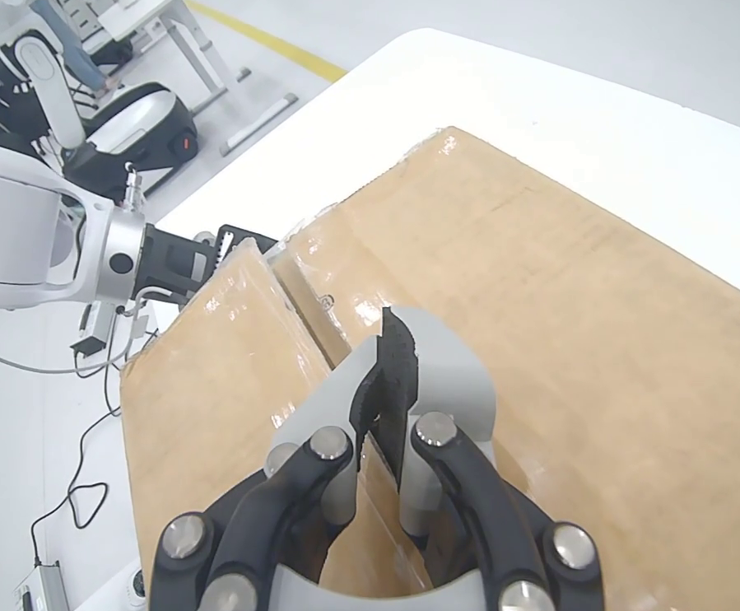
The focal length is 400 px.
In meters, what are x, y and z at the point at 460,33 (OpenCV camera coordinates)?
(0.388, -1.197, 1.770)

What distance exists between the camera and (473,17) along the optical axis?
1797 millimetres

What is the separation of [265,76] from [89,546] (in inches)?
90.35

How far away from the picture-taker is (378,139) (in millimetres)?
536

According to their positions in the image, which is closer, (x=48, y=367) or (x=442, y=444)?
(x=442, y=444)

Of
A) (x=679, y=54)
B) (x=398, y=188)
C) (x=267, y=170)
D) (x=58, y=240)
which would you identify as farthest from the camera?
(x=679, y=54)

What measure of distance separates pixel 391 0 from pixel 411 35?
1957 millimetres

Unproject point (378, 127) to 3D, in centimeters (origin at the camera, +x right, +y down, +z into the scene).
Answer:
(0.7, -24.1, 55.3)

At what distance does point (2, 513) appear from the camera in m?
1.300

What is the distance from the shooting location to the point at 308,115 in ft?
2.121

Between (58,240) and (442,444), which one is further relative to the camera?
(58,240)

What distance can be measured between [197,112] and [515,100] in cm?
236.6

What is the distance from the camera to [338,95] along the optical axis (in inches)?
25.32

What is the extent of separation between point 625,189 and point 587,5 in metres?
1.735

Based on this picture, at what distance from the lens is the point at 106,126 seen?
193.6 cm

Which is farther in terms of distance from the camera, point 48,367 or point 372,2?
point 372,2

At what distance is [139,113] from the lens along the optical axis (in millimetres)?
1921

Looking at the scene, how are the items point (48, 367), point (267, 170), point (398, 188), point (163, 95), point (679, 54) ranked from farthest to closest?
point (163, 95)
point (48, 367)
point (679, 54)
point (267, 170)
point (398, 188)

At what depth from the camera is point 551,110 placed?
1.427 feet

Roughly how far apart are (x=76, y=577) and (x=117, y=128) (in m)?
1.851

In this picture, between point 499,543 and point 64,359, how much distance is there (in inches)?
79.80

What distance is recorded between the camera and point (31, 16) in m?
1.648

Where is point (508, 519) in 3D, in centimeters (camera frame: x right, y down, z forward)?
(2.4, 3.9, 6.7)
